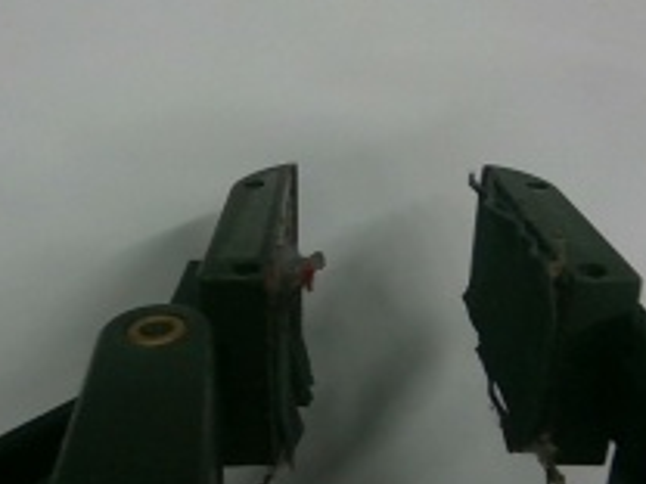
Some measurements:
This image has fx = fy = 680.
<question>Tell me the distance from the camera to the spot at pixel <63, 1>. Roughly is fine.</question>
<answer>~0.14 m</answer>
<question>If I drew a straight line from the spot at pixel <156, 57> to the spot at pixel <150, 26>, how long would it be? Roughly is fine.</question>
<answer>~0.01 m</answer>
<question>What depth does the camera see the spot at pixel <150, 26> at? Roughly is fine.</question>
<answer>~0.14 m</answer>
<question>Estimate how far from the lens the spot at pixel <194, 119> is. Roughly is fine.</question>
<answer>~0.13 m</answer>
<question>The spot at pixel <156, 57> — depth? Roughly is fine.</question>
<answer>~0.14 m</answer>
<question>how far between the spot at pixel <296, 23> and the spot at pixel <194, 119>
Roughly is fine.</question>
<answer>~0.03 m</answer>
